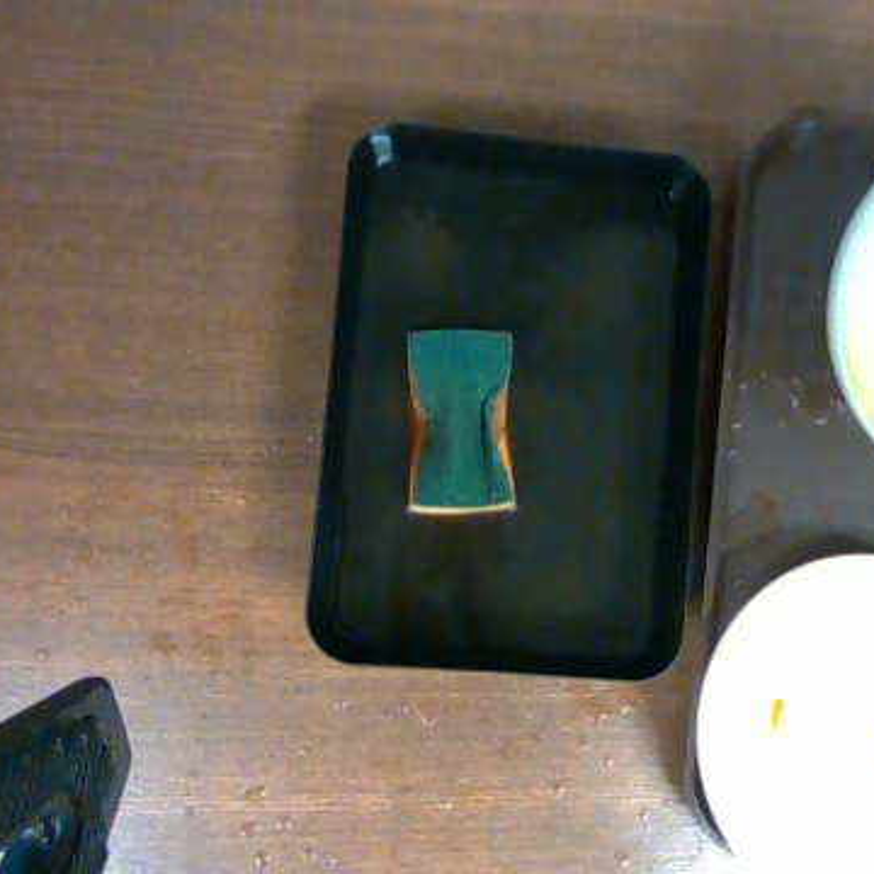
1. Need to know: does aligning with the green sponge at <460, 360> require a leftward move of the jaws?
Yes.
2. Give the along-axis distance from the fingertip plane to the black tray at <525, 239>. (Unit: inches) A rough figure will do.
15 inches.
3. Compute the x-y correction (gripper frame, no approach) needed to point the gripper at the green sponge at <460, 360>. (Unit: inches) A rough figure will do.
1 inch left; 3 inches down.
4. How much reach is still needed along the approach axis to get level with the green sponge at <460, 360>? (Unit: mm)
312 millimetres.
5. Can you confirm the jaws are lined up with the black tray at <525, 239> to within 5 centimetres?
Yes.
